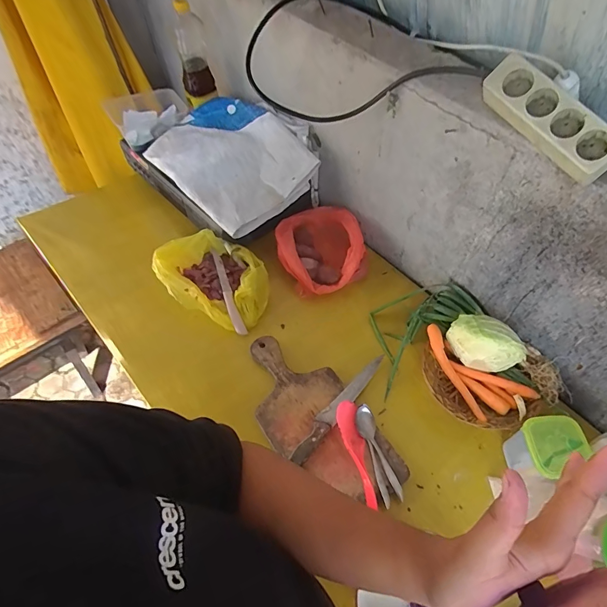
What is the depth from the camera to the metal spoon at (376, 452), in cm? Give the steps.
Edges: (365, 404), (400, 501)
True size parallel to the image plane ~ 17.7 cm
Size in the image = sqrt((400 - 365)**2 + (501 - 404)**2) = 103 px
Focal length ~ 380 px
Depth = focal length * true size / size in the image = 380 * 17.7 / 103 = 65.3 cm
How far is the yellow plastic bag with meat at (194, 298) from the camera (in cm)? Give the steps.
Edges: (155, 249), (265, 310)
True size parallel to the image plane ~ 26.7 cm
Size in the image = sqrt((265 - 155)**2 + (310 - 249)**2) = 126 px
Depth = focal length * true size / size in the image = 380 * 26.7 / 126 = 80.5 cm
